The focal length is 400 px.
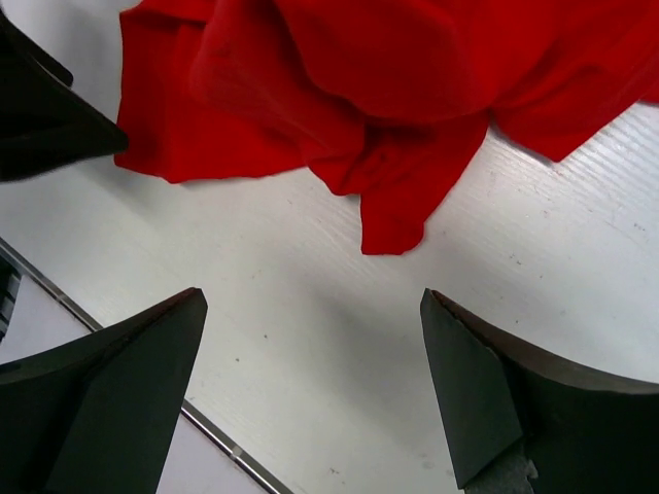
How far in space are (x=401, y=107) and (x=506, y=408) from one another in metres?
0.105

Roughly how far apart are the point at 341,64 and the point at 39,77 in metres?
0.176

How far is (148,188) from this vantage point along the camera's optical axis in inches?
12.16

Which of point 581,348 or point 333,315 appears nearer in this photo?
point 581,348

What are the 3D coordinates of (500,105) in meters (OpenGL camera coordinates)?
(0.077, 0.066, -0.180)

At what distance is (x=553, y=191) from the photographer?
217 millimetres

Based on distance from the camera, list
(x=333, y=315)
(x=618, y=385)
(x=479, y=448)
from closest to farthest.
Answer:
(x=618, y=385)
(x=479, y=448)
(x=333, y=315)

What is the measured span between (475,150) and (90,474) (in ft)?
0.706

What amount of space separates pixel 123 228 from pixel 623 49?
33.5 centimetres

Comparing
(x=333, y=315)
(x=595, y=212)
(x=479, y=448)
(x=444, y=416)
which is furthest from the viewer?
(x=333, y=315)

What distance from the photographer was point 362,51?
4.23 inches

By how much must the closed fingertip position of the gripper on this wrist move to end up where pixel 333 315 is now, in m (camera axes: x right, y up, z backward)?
(0.009, -0.026, -0.127)

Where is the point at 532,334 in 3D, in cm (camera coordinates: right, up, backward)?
(11.9, -4.8, -23.4)

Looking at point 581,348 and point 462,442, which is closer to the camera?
point 462,442

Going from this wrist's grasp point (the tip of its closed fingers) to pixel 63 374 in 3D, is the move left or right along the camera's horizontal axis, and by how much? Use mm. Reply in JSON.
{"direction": "left", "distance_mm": 41}

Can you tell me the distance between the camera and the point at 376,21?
9.9 cm

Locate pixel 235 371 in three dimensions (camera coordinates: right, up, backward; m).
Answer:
(-0.074, -0.092, -0.315)

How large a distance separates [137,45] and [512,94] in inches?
10.01

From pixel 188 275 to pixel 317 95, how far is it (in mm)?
213

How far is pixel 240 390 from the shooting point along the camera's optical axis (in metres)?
0.317

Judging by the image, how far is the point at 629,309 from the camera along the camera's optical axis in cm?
21.5

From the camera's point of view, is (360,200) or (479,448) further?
(360,200)

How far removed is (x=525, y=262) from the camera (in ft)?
0.749

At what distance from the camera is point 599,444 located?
55 mm

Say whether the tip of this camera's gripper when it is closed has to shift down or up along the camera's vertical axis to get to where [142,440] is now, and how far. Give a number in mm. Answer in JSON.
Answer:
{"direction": "down", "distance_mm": 31}

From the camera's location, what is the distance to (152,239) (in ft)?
1.042

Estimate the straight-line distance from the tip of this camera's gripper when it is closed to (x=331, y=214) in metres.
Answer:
0.121
